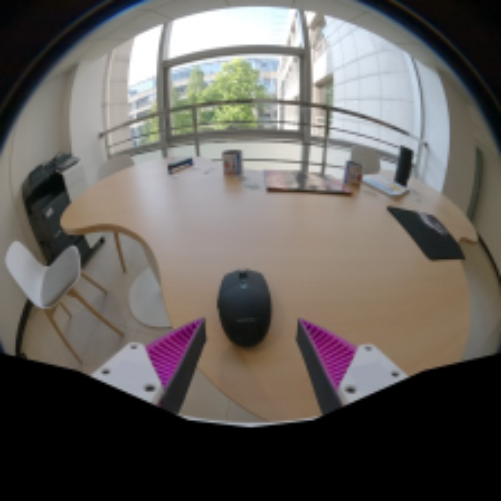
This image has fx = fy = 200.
How far back from the lens is the black mouse (centimetres)?
Answer:
21.2 centimetres
How wide is the black mouse, for grasping purposes (centimetres)?
Answer:
5.6 centimetres
How far from the camera would you say the round wooden table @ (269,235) is (centimetres)?
Answer:
37.2 centimetres
